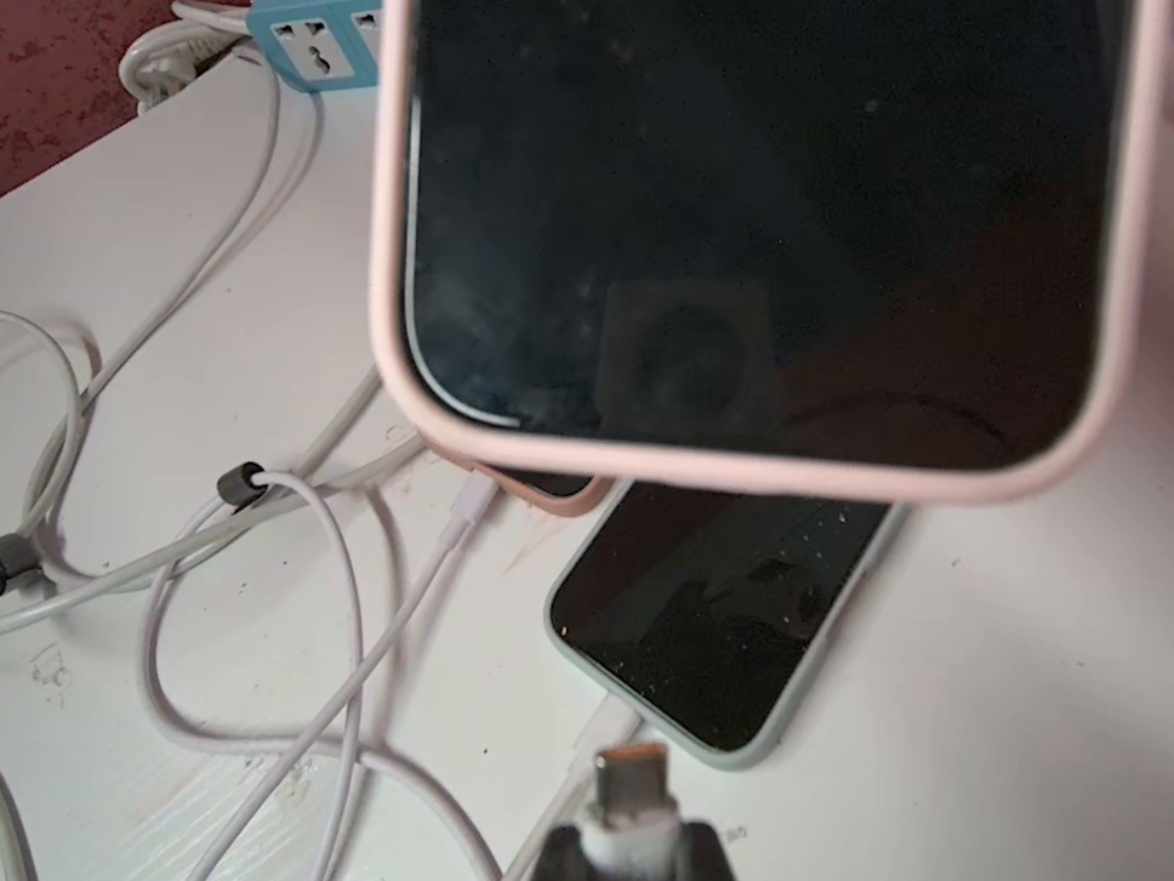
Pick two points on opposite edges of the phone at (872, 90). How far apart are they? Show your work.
Physical span ≈ 7.3 cm
Edges: (383, 66), (1158, 105)
Apparent span = √((1158 − 383)² + (105 − 66)²) = 776 px
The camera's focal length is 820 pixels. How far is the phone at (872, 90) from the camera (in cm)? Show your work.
Distance from the camera = focal length × physical span ÷ apparent span = 820 × 7.3 ÷ 776 = 7.7 cm
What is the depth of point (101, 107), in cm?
54.3
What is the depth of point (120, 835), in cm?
23.9
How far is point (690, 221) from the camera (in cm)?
7.9
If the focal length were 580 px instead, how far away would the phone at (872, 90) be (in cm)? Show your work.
Distance from the camera = focal length × physical span ÷ apparent span = 580 × 7.3 ÷ 776 = 5.5 cm
